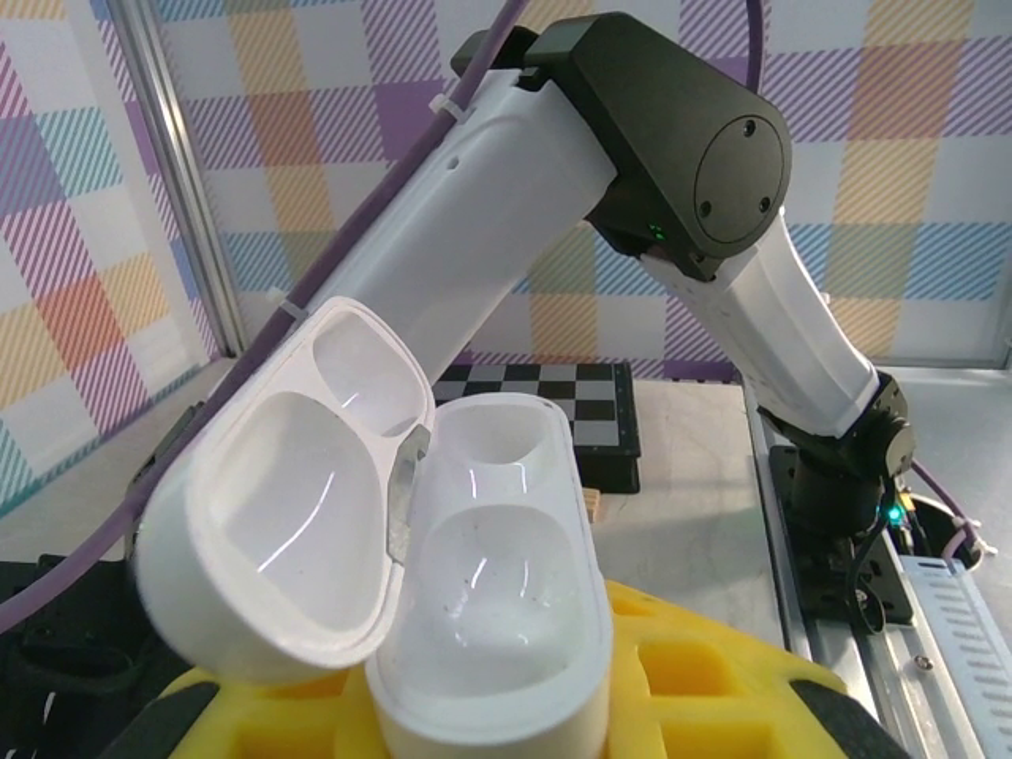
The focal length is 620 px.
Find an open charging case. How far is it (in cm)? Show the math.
Position in the image: (492, 633)
Edge pixels: (193, 442), (611, 651)
Size in the image = √((611 - 193)² + (651 - 442)²) = 467 px
Actual size ≈ 4.0 cm
Distance from the camera = focal length · actual size / size in the image = 620 · 4.0 / 467 = 5.3 cm
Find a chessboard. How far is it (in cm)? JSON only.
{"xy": [595, 410], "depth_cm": 61.3}
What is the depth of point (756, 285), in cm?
29.9
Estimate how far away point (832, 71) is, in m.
0.623
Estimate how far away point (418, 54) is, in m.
0.711
